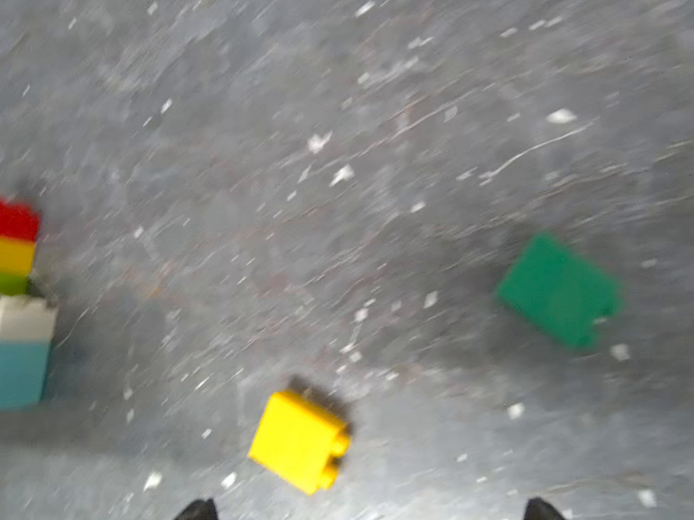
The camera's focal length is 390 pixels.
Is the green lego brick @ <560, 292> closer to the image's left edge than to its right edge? no
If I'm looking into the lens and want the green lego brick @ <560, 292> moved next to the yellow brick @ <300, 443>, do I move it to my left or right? right
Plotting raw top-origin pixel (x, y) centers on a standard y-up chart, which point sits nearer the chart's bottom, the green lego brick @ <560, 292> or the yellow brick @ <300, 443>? the green lego brick
